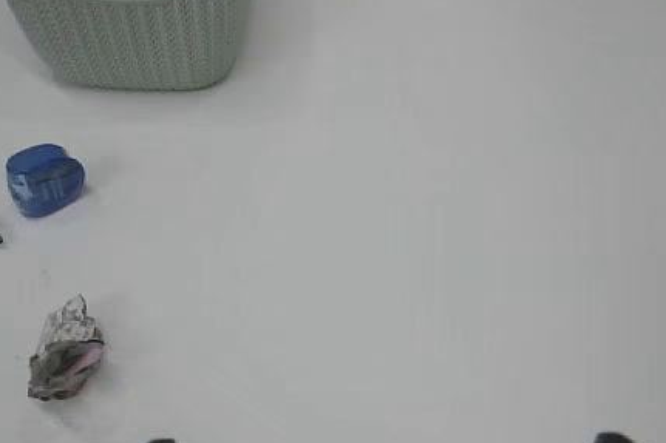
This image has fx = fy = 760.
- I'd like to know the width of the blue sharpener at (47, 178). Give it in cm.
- 4.0 centimeters
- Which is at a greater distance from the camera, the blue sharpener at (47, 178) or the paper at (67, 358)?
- the blue sharpener
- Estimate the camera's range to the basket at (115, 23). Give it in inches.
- 18.2 inches
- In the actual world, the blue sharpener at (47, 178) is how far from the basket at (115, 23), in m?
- 0.108 meters
